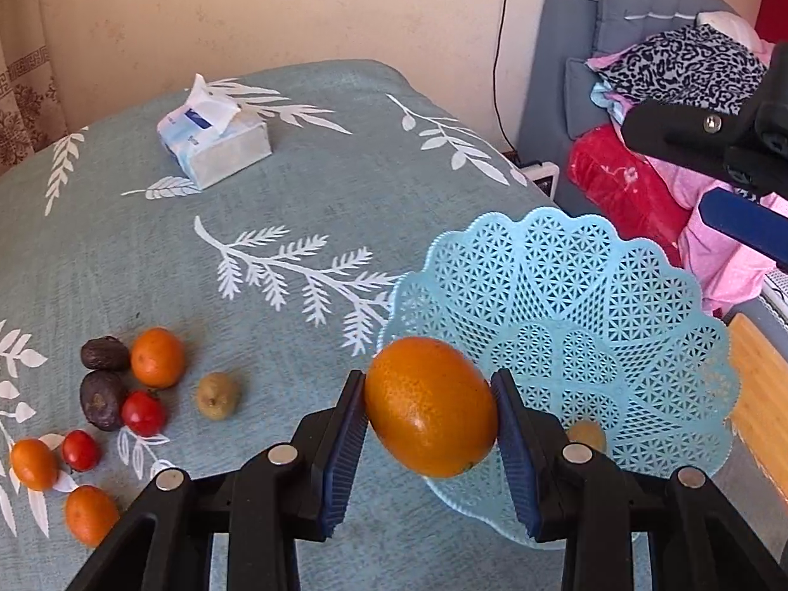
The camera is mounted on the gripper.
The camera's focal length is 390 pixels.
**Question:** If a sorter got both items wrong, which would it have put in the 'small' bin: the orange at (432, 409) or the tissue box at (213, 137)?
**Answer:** the tissue box

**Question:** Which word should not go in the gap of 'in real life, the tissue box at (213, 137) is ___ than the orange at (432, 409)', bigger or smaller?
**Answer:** smaller

